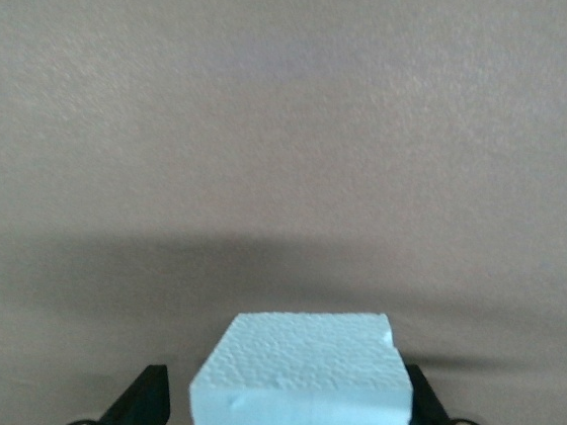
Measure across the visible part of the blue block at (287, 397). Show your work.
Actual size ≈ 5.9 cm
Endpoints: (190, 397), (411, 397)
Size in pixels = 411 - 190 = 221 px
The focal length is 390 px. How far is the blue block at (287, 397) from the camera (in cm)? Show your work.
Distance = focal length × actual size / size in pixels = 390 × 5.9 / 221 = 10.4 cm
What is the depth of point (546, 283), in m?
0.147
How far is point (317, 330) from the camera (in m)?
0.138
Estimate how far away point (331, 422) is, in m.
0.104
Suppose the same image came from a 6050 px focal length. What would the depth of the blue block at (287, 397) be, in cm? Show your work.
Distance = focal length × actual size / size in pixels = 6050 × 5.9 / 221 = 161.5 cm
